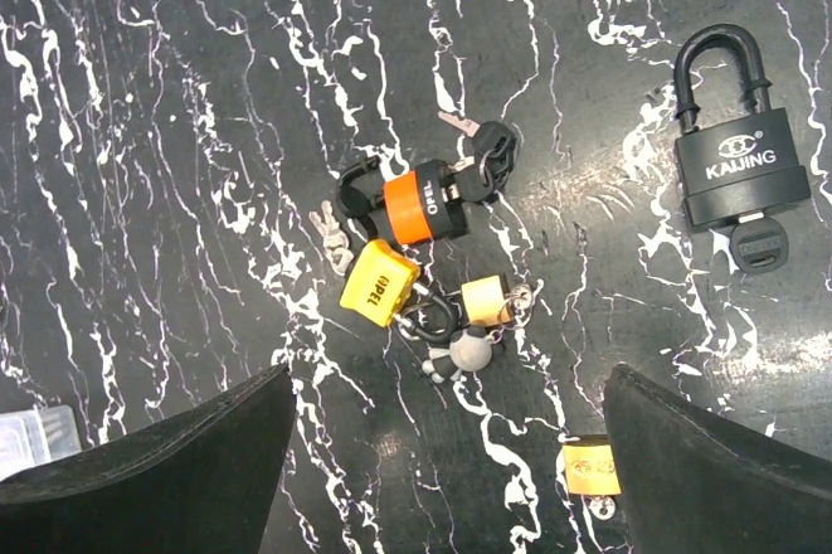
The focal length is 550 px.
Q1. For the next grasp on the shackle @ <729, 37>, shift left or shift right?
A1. I'm going with right.

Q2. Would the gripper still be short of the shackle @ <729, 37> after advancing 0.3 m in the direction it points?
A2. nope

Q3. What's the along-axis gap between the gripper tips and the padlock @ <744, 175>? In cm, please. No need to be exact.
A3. 14 cm in the pointing direction.

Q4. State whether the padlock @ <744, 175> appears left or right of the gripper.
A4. Looks like right.

